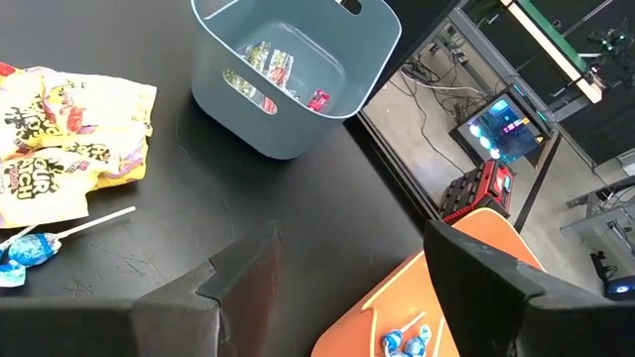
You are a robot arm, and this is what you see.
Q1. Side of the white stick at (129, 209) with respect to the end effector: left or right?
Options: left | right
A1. left

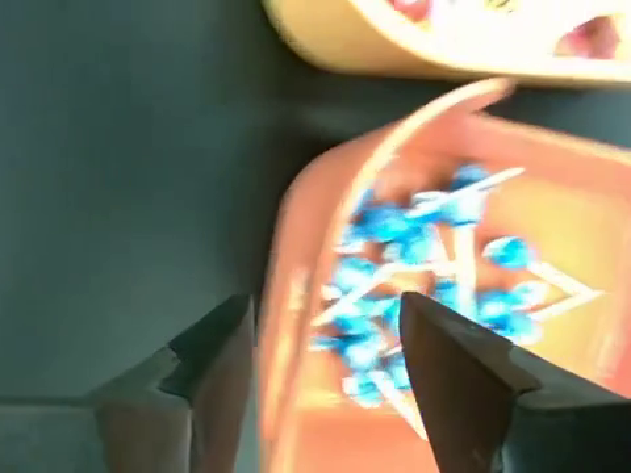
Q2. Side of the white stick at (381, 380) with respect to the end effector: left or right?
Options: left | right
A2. right

